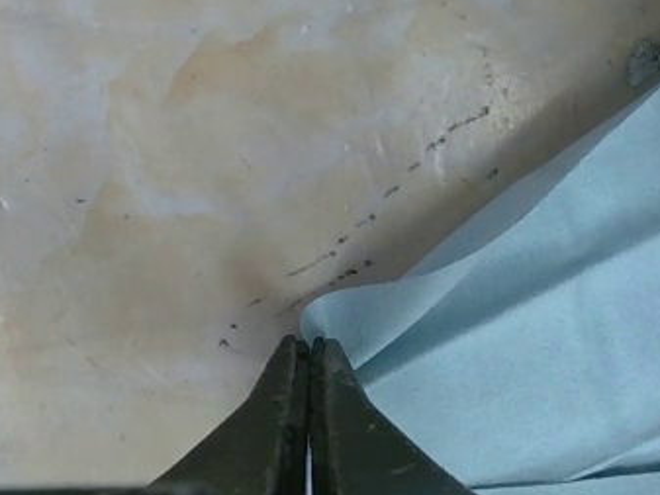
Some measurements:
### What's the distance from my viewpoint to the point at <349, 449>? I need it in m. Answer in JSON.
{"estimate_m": 0.09}

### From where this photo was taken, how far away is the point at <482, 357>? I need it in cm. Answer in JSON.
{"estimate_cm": 16}

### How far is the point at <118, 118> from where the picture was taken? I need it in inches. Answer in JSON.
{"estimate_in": 5}

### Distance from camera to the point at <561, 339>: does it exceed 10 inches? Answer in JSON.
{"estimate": false}

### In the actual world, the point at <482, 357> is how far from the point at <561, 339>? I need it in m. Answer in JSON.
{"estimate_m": 0.02}

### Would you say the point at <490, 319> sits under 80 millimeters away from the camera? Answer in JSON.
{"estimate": false}

